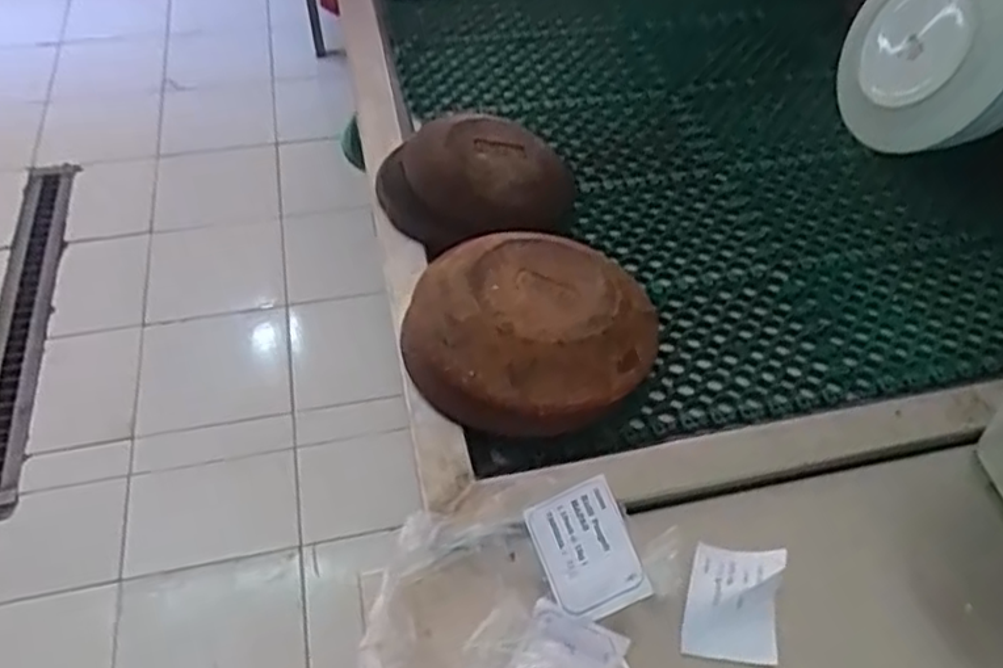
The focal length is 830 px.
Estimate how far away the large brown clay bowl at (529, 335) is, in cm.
67.4
